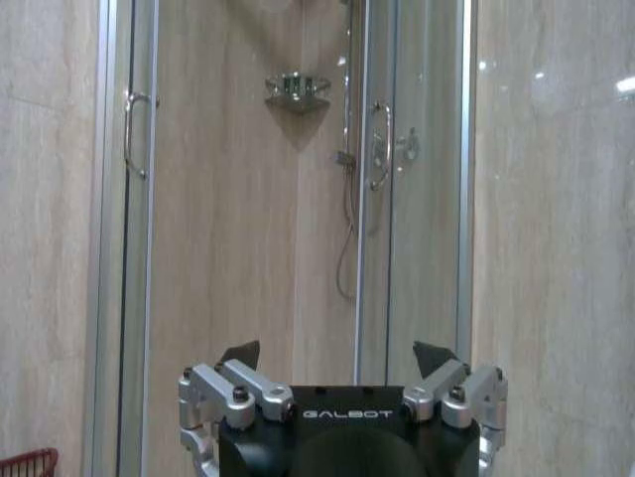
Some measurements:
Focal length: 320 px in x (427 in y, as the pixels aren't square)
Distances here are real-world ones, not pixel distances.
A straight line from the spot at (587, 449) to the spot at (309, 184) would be 116.8 cm long.
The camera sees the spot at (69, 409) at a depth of 99.0 cm.
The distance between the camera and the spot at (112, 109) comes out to 103.6 cm.
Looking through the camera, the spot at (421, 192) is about 109.8 cm away.
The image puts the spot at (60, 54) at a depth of 98.2 cm.
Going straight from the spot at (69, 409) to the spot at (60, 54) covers 81.9 cm.
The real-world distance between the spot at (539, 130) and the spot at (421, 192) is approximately 35.3 cm.
